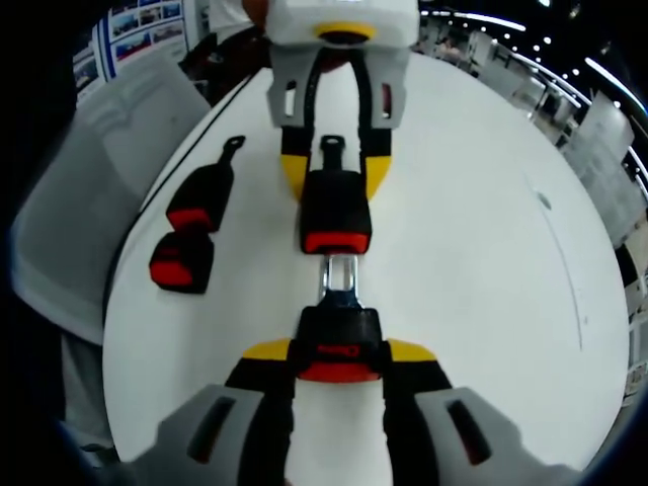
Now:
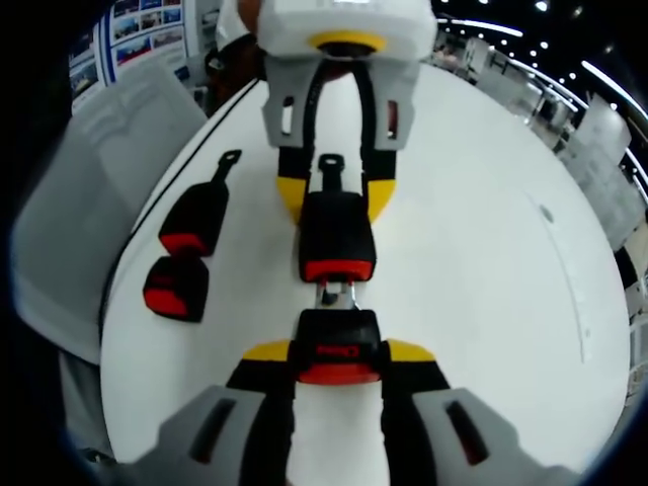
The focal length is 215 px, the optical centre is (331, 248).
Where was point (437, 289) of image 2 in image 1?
[433, 264]
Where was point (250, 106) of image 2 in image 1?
[253, 95]
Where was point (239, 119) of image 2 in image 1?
[242, 107]
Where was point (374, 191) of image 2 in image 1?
[371, 167]
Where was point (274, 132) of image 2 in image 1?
[278, 113]
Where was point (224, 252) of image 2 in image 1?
[229, 229]
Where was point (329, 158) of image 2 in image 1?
[330, 138]
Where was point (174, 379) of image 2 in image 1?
[177, 352]
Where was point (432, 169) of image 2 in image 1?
[430, 154]
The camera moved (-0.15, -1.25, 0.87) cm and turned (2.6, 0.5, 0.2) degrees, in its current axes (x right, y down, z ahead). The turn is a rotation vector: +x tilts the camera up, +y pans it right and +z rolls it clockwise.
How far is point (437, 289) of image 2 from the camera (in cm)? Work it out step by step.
Match in image 1: (433, 264)
Lens distortion: too large to triangulate
Estimated depth ≈ 15.7 cm
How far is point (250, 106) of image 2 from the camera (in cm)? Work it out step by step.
Match in image 1: (253, 95)
Lens distortion: too large to triangulate
Estimated depth ≈ 33.0 cm
